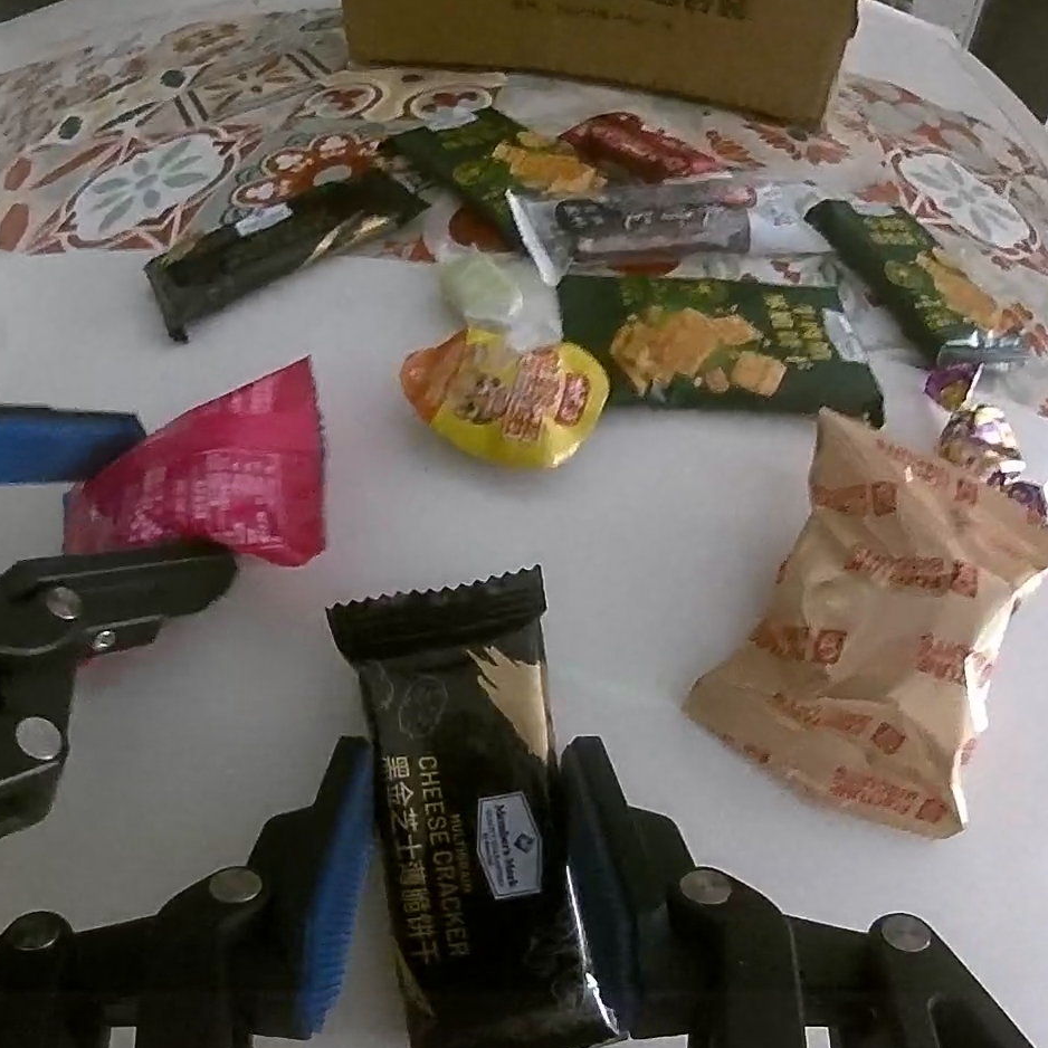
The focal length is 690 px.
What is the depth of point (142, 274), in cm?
20.5
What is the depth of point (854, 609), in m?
0.113
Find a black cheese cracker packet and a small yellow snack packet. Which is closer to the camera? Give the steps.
Black cheese cracker packet: pixel (493, 949), depth ≈ 9.6 cm
Small yellow snack packet: pixel (517, 409), depth ≈ 15.0 cm
Depths: 9.6 < 15.0
Closer: black cheese cracker packet
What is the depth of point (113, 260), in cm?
21.1
